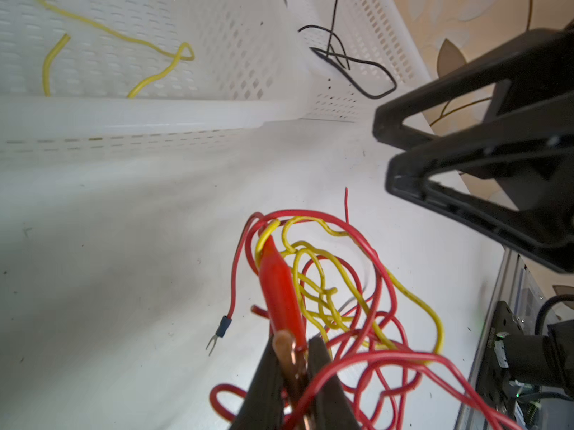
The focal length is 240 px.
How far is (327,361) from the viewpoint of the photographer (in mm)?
77

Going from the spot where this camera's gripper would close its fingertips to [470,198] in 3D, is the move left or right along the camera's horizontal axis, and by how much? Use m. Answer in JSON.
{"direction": "right", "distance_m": 0.069}

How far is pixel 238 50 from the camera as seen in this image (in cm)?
22.7

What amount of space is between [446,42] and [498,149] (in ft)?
2.06

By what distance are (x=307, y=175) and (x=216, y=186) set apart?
11.7cm

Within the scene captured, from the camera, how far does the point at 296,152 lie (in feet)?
0.99

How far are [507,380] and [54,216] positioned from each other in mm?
568

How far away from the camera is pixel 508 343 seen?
13.95 inches

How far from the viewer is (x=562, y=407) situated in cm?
41.1

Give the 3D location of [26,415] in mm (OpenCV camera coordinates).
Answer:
(-143, 103, 138)

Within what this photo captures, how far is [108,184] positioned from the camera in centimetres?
19.3

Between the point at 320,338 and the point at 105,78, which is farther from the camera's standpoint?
the point at 105,78

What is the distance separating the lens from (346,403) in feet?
0.20

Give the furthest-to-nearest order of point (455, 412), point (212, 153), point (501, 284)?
1. point (501, 284)
2. point (455, 412)
3. point (212, 153)

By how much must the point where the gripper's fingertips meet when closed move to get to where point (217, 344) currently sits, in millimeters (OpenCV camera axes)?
(-58, 45, 99)

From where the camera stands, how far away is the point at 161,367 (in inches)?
6.77

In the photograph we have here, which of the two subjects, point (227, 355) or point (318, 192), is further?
point (318, 192)

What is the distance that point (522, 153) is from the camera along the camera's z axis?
0.07 metres

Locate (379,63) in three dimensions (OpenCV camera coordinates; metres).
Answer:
(0.148, -0.225, 0.374)

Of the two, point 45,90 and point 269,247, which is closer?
point 269,247

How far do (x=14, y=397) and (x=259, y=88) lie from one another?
249 mm

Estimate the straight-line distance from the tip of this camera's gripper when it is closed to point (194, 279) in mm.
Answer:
132

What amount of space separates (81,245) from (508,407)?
1.783 feet

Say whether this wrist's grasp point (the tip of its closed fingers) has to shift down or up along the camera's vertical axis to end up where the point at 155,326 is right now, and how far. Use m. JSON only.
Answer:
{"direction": "down", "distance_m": 0.025}

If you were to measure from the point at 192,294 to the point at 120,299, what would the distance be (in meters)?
0.05

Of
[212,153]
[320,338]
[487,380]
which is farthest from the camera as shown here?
[487,380]

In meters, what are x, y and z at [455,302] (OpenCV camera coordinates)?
(0.266, 0.130, 0.368)
